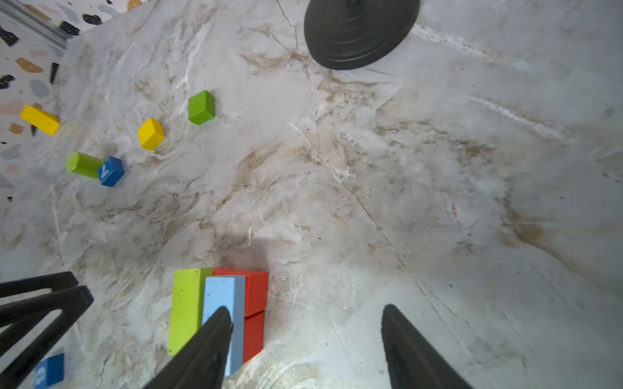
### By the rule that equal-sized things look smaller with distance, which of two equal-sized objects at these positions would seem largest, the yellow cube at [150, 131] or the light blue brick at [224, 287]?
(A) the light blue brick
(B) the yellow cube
(A)

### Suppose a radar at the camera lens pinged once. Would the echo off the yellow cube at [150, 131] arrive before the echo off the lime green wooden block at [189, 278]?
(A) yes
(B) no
(B)

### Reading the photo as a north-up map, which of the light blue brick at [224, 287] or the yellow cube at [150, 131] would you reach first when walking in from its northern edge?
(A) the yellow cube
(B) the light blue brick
(A)

